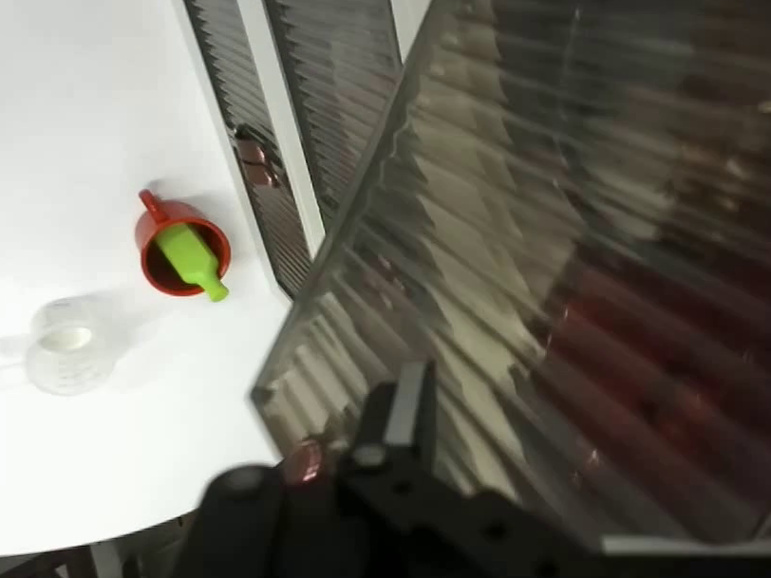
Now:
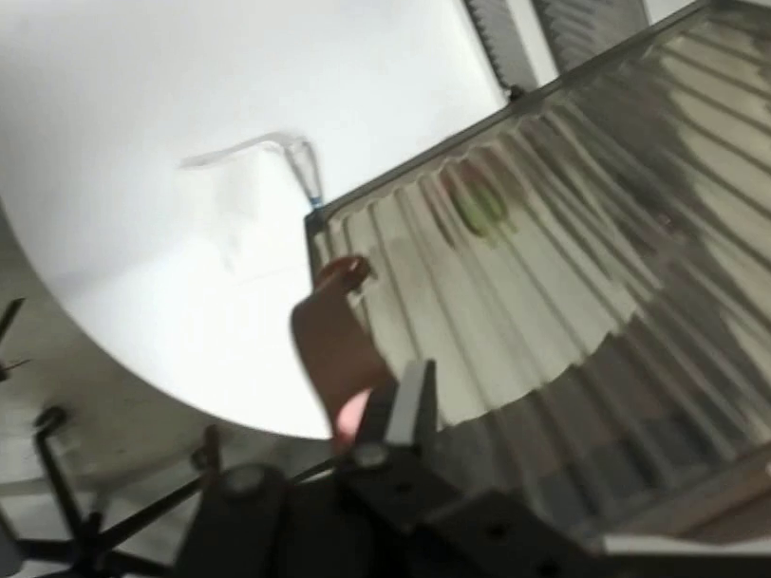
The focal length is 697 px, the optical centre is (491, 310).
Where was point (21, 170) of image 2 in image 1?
out of view
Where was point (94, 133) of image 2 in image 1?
out of view
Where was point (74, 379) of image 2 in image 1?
out of view
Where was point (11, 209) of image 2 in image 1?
out of view
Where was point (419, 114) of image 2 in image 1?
[117, 157]
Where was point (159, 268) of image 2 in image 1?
out of view
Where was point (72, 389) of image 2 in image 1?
out of view
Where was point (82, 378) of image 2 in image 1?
out of view
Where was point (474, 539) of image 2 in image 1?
on the gripper
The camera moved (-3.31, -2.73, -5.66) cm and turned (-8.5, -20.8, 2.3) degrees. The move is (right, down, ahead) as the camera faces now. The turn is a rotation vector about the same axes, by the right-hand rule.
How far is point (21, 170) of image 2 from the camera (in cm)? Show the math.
Same point in image 1: out of view, so can't triangulate
Depth ≈ 78.9 cm
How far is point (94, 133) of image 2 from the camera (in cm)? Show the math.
Same point in image 1: out of view, so can't triangulate
Depth ≈ 79.0 cm
